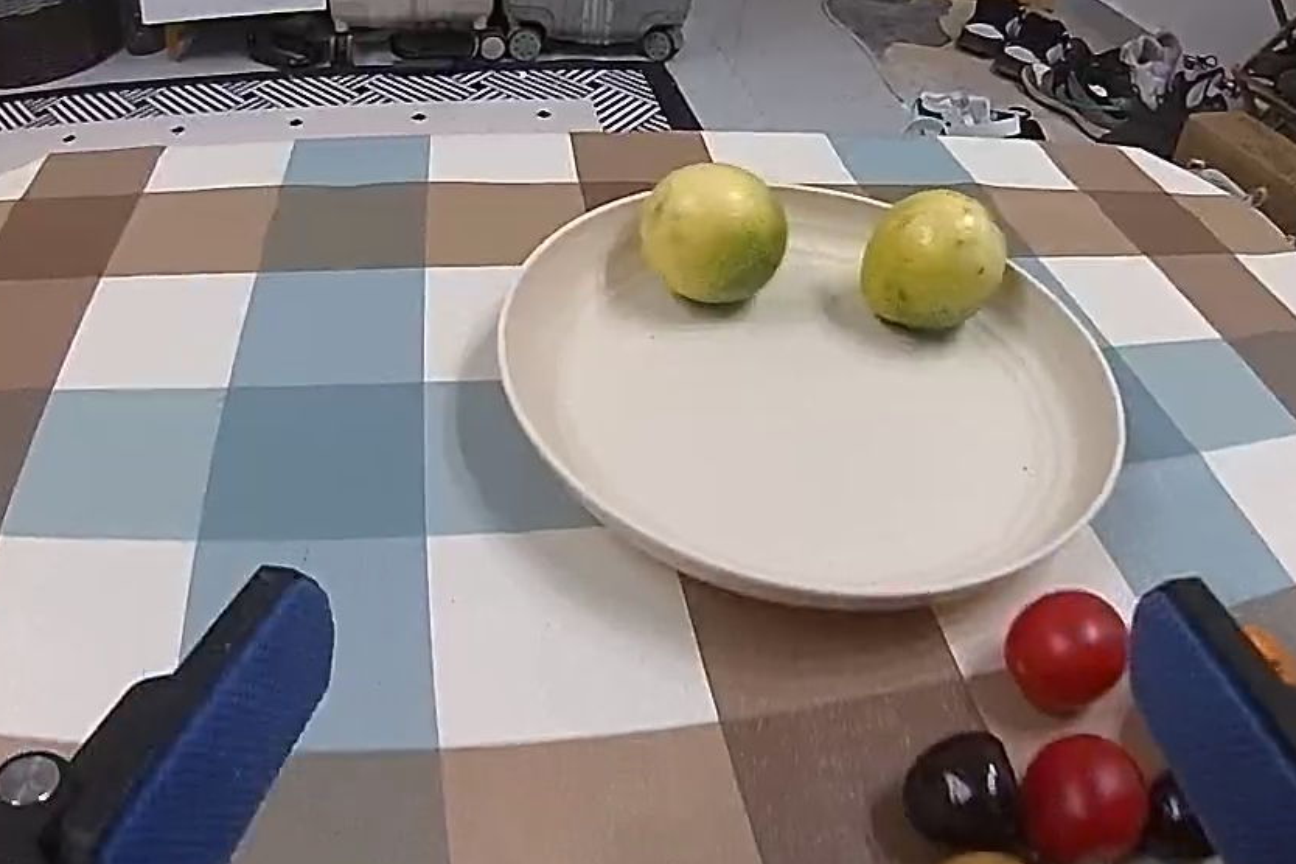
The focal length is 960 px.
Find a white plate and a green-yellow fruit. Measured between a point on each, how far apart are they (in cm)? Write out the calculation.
White plate: pixel (783, 443), depth ~ 29.1 cm
Green-yellow fruit: pixel (715, 227), depth ~ 31.8 cm
Offset in the image plane ~ 7.1 cm
Depth offset = 31.8 - 29.1 = 2.7 cm
Distance = sqrt(offset in the image plane**2 + depth offset**2) = sqrt(7.1**2 + 2.7**2) = 7.6 cm
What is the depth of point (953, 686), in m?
0.226
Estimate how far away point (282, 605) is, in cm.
9.5
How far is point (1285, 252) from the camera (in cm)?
46.2
